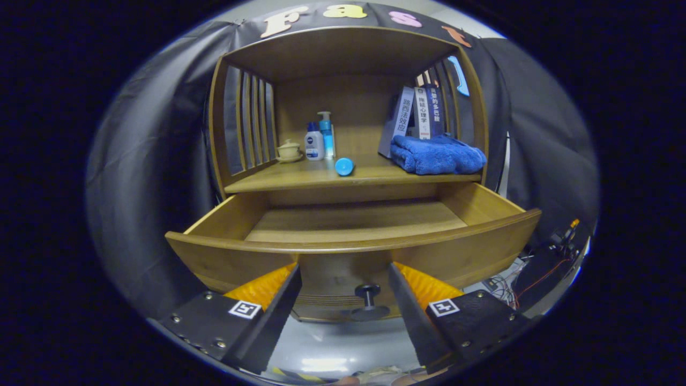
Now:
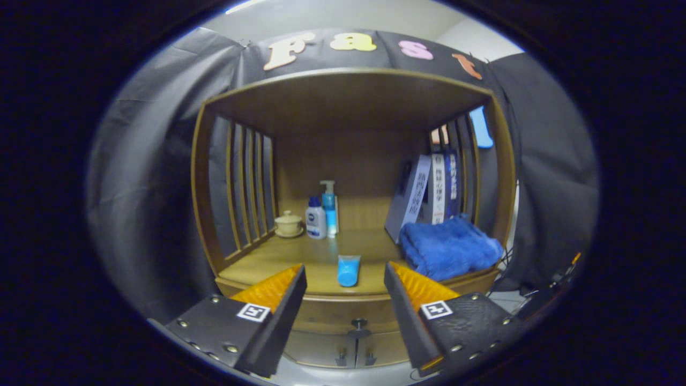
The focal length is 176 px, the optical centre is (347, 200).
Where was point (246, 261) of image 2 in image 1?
[251, 177]
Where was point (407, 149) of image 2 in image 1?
[395, 89]
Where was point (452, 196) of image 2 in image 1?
[436, 119]
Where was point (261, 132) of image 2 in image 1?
[264, 79]
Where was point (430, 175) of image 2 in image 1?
[414, 102]
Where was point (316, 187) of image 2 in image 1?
[314, 118]
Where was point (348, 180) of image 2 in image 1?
[343, 113]
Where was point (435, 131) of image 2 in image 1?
[419, 76]
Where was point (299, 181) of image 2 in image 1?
[298, 117]
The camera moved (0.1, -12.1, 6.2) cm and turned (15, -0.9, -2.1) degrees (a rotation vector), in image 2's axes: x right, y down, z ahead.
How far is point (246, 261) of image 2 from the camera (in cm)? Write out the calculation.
Match in image 1: (251, 177)
Lens distortion: too large to triangulate
Depth ~ 31.9 cm
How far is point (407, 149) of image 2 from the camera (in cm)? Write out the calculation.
Match in image 1: (395, 89)
Lens distortion: too large to triangulate
Depth ~ 53.6 cm
